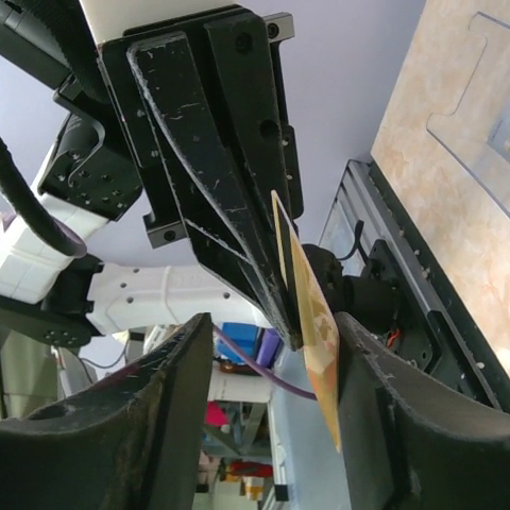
lateral move to align with the gold card located at [316, 318] = 0.013 meters to the right
